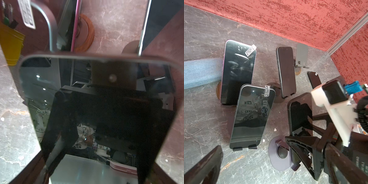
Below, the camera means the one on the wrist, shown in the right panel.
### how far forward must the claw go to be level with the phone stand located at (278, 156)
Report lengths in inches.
4.9

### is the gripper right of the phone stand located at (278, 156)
No

